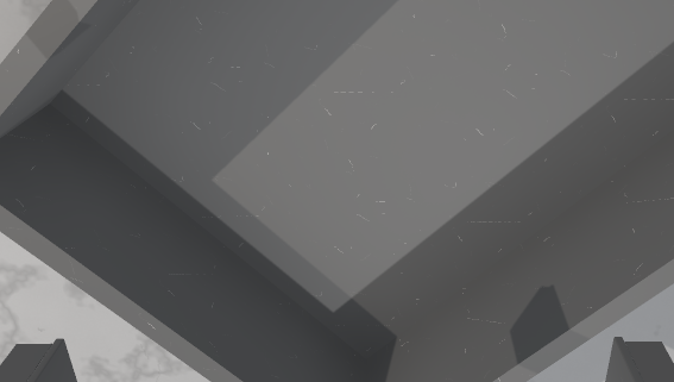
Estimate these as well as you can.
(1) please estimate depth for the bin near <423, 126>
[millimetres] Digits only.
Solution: 237
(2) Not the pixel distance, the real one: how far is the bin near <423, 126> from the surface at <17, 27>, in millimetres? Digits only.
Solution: 150
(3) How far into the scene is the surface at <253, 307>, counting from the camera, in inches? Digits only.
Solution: 10.0
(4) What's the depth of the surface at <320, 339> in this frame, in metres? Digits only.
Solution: 0.273
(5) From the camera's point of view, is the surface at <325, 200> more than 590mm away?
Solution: Nope.
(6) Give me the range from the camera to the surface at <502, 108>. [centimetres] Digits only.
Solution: 23.2
